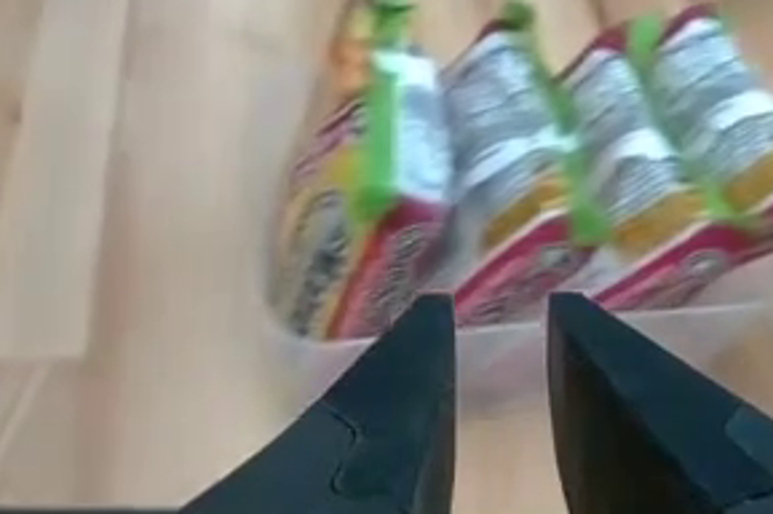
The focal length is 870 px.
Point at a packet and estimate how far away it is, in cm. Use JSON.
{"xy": [370, 169], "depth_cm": 26.7}
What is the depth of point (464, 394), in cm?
33.6
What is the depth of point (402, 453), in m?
0.07
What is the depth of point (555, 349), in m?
0.10
